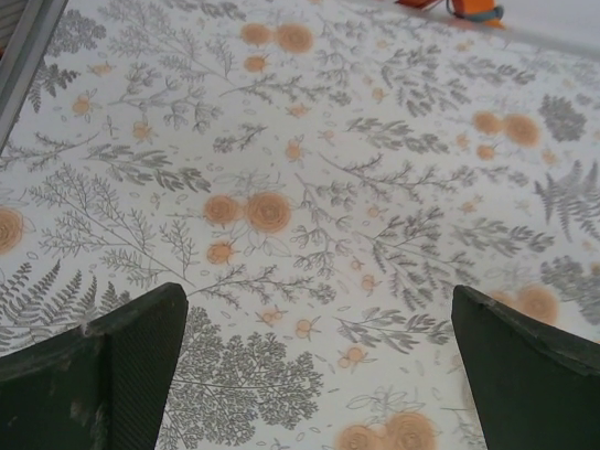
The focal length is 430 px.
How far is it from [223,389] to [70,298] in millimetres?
138

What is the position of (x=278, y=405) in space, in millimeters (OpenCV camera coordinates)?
(-16, 139, 327)

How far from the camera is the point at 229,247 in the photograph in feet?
1.210

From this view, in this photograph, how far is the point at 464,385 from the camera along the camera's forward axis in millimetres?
352

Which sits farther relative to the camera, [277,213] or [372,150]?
[372,150]

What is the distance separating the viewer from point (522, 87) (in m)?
0.486

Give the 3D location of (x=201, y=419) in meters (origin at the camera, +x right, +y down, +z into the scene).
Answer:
(-0.073, 0.144, 0.317)

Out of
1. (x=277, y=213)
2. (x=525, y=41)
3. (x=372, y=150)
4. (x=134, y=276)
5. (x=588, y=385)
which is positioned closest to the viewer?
(x=588, y=385)

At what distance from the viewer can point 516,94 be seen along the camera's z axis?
481mm

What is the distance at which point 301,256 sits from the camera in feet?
1.229

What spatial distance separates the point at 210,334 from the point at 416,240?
200 mm

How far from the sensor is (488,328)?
11.2 cm

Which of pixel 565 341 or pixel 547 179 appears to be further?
pixel 547 179

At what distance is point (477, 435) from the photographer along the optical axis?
0.338 m

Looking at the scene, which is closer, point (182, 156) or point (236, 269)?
point (236, 269)

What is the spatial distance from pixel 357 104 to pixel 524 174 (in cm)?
18.8

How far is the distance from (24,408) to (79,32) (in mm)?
453

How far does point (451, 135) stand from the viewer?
44.6cm

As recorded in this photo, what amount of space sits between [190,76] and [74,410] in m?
0.395

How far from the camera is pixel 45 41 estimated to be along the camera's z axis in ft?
1.389

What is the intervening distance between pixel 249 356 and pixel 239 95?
0.812 feet

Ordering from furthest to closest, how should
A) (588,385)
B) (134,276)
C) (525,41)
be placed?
1. (525,41)
2. (134,276)
3. (588,385)

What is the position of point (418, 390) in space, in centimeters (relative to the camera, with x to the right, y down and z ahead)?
(9.7, 13.6, 34.5)
